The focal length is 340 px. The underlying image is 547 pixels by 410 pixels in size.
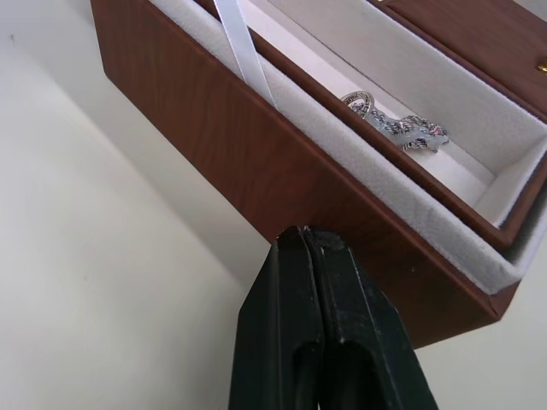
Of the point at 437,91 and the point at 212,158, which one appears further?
the point at 437,91

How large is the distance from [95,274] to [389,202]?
93 mm

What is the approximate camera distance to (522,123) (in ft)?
0.41

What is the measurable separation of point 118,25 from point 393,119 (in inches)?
4.66

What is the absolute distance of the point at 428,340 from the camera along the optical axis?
0.295ft

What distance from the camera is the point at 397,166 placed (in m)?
0.08

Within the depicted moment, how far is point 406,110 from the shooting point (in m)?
0.16

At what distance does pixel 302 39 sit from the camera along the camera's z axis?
6.89 inches

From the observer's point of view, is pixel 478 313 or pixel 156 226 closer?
pixel 478 313

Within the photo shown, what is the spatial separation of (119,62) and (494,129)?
0.506 feet

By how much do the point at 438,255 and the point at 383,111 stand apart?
0.10 meters

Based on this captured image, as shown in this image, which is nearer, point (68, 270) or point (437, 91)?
point (68, 270)

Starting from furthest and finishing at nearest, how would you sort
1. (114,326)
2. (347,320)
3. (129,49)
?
1. (129,49)
2. (114,326)
3. (347,320)

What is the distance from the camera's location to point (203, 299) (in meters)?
0.11

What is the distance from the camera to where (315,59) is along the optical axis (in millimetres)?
168

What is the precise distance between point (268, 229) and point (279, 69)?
54mm

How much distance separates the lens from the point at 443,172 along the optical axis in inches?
5.73

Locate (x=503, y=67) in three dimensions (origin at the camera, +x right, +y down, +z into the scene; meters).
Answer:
(0.089, -0.053, 0.128)

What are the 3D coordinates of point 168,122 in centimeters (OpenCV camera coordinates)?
(-4.1, -3.2, 13.1)

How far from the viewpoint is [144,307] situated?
0.351 feet

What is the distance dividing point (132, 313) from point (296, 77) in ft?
0.28

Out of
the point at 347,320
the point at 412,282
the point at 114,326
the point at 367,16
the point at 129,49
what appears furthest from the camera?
the point at 367,16

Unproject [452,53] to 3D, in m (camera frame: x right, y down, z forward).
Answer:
(0.070, -0.060, 0.131)
